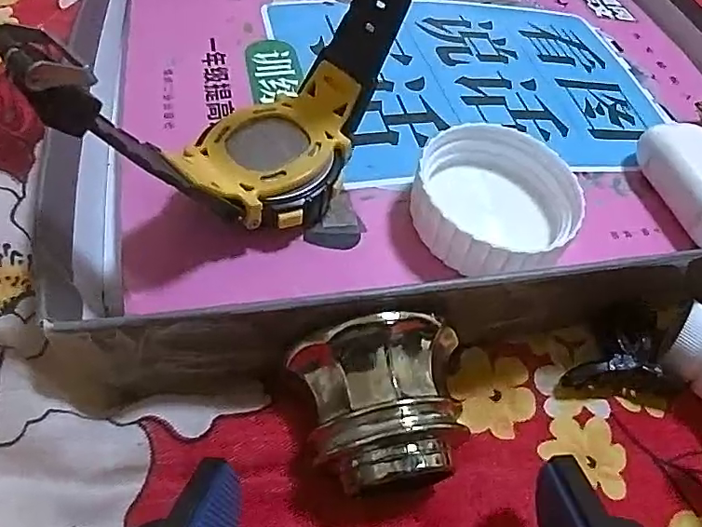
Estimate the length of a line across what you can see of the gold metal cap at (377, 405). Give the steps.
Physical size: about 3.7 cm
Edges: (362, 316), (391, 487)
Size in pixels = sqrt((391 - 362)^2 + (487 - 316)^2) = 173 px
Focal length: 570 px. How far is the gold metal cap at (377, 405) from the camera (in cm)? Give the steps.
Depth = focal length * physical size / size in pixels = 570 * 3.7 / 173 = 12.2 cm
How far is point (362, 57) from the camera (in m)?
0.15
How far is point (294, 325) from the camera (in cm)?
11.9
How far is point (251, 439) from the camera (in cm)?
12.9
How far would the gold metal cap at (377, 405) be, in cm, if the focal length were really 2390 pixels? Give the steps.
Depth = focal length * physical size / size in pixels = 2390 * 3.7 / 173 = 51.1 cm
